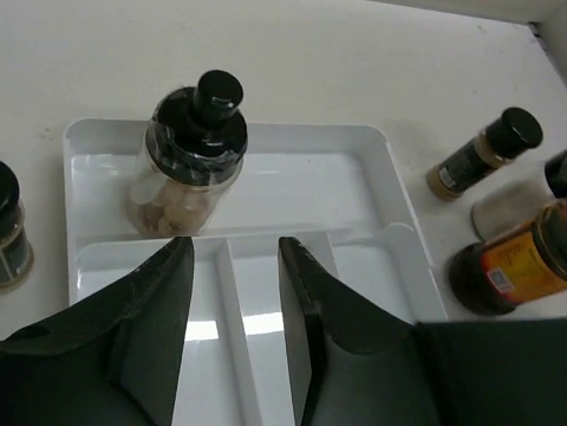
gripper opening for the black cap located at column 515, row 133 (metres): 0.043
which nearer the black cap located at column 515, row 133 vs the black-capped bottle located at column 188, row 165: black-capped bottle
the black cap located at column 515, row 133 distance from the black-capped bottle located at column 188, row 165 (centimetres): 28.2
